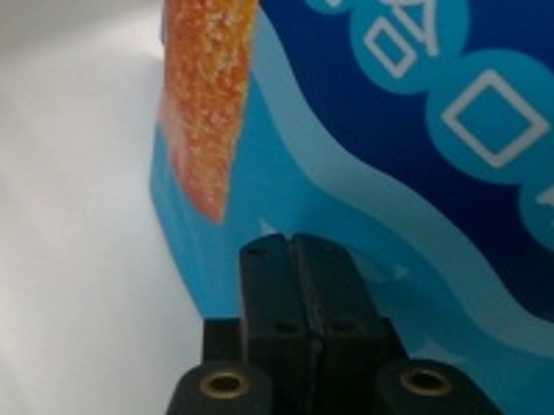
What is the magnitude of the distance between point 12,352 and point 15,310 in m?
0.011

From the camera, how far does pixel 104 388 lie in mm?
145

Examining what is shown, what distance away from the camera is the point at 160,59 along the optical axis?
0.205 metres

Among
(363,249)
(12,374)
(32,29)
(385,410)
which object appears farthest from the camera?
(32,29)

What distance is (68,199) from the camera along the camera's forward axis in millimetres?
170

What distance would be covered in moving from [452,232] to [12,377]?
10.9 centimetres

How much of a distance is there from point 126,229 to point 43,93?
0.055m

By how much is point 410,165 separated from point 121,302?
0.096 m

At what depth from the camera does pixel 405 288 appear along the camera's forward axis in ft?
0.278

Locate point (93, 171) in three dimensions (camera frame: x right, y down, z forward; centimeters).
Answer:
(-5.4, -1.1, 17.6)

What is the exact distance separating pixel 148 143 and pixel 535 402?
137 millimetres

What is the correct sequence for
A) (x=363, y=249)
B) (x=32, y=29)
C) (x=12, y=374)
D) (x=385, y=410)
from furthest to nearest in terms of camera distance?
(x=32, y=29) > (x=12, y=374) > (x=363, y=249) > (x=385, y=410)

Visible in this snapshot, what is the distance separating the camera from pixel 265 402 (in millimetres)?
65

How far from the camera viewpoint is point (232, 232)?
12.0cm

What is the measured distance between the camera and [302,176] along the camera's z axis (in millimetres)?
88

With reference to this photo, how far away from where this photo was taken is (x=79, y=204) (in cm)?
17.0

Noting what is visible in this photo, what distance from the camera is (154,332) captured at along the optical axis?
0.508 feet

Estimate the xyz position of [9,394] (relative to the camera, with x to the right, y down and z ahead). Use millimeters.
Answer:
(-64, 45, 138)

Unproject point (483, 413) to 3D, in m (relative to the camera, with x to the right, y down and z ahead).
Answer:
(0.022, 0.022, 0.064)

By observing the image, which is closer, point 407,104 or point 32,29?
point 407,104

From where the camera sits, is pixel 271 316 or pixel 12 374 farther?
pixel 12 374

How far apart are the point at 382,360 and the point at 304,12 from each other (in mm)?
51

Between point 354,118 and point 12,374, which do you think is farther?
point 12,374
